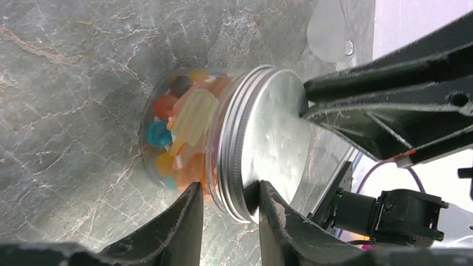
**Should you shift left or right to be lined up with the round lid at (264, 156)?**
right

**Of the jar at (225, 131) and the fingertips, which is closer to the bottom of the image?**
the fingertips

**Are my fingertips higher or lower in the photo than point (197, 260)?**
higher

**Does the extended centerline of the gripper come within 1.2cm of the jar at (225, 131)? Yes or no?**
no

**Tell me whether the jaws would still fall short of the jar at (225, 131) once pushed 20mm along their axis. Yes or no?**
no

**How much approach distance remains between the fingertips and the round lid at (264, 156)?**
approximately 0.009m

